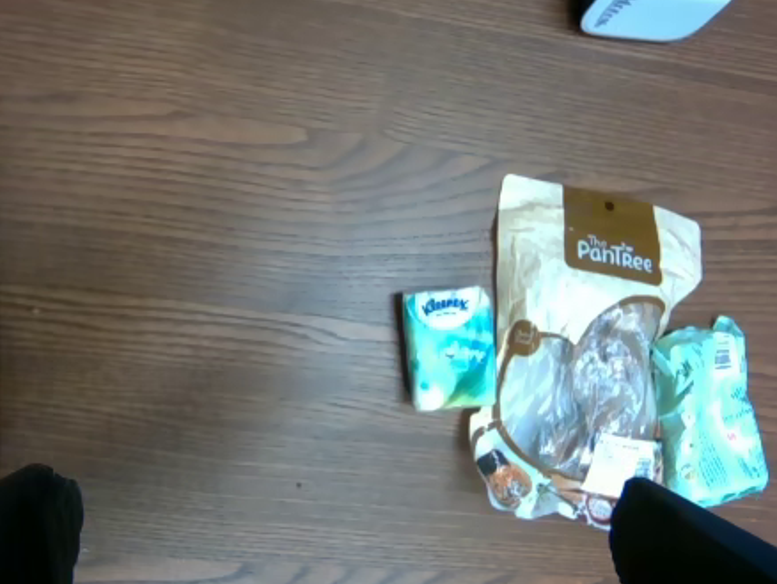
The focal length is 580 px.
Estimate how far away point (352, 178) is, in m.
0.385
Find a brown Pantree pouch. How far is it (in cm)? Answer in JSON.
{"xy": [600, 260], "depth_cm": 37.9}
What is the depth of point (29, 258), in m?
0.354
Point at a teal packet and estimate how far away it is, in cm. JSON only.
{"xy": [706, 437], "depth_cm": 39.0}
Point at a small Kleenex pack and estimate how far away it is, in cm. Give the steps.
Position in the image: (449, 348)
Edges: (441, 290), (451, 409)
Apparent size = √((451 − 441)² + (409 − 290)²) = 119 px
True size ≈ 7.5 cm
Distance from the camera = focal length × true size ÷ apparent size = 580 × 7.5 ÷ 119 = 36.6 cm
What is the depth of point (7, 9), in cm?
35.6
